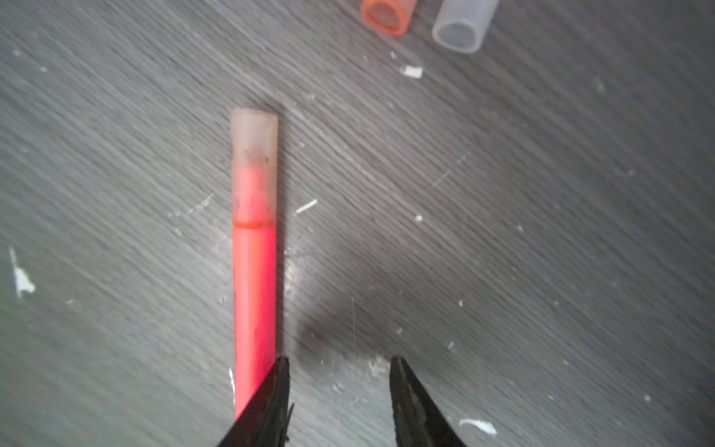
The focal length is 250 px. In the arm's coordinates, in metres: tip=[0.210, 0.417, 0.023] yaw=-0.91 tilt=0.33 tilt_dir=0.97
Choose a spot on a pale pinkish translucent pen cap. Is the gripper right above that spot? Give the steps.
Pale pinkish translucent pen cap: at (254, 124)
Going straight down, the gripper lands at: (342, 351)
Error right in the image ≈ -0.026 m
Error up in the image ≈ 0.082 m
Image right, in the arm's axes = (cos(yaw), sin(yaw)) = (cos(-0.91), sin(-0.91)) = (0.614, -0.790)
Image up, in the arm's axes = (-sin(yaw), cos(yaw)) = (0.790, 0.614)
Move = error right × image right + error up × image up = -0.026 × (0.614, -0.790) + 0.082 × (0.790, 0.614) = (0.049, 0.071) m
New position = tip + move = (0.210, 0.417) + (0.049, 0.071) = (0.259, 0.488) m
Length of the move = √(0.049² + 0.071²) = 0.086 m
Lined up (within 0.02 m)? 0.086 ≥ 0.02, so no
